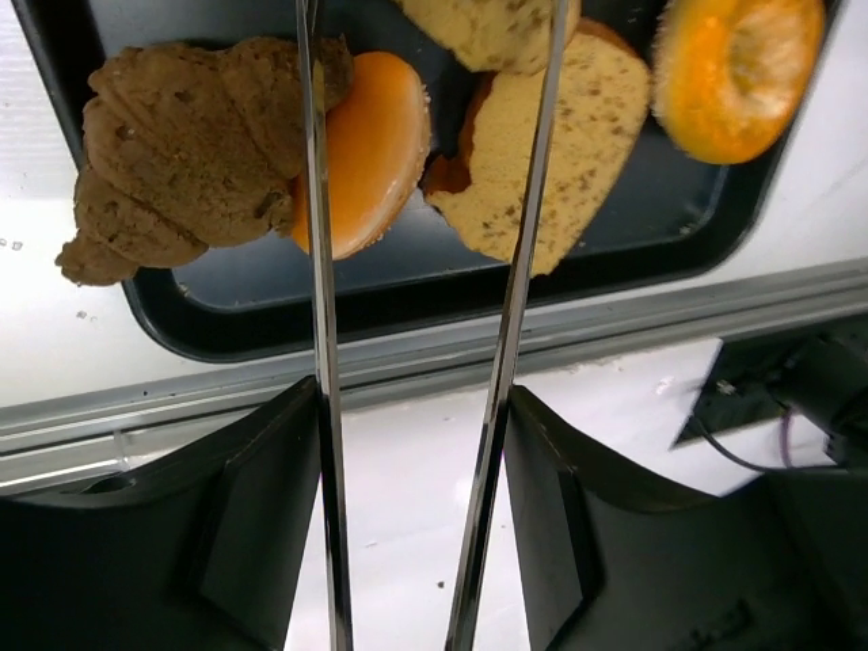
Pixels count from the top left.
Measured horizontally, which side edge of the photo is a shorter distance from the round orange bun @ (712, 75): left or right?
Right
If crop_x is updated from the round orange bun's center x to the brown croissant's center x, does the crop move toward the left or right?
Left
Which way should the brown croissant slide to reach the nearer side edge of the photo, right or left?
Left
